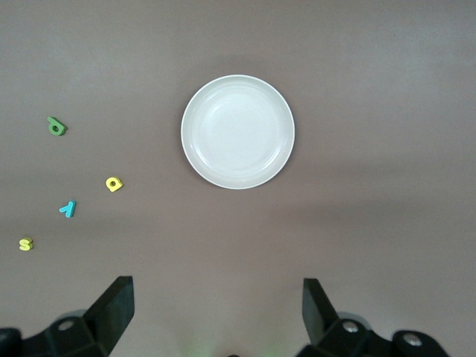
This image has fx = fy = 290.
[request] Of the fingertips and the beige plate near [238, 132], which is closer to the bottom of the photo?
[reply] The fingertips
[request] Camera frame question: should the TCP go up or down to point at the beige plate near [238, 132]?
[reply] Up
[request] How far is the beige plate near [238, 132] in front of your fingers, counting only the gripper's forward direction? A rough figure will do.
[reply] 372 millimeters
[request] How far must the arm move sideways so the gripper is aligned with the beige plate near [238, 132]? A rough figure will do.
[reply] 12 millimeters to the right
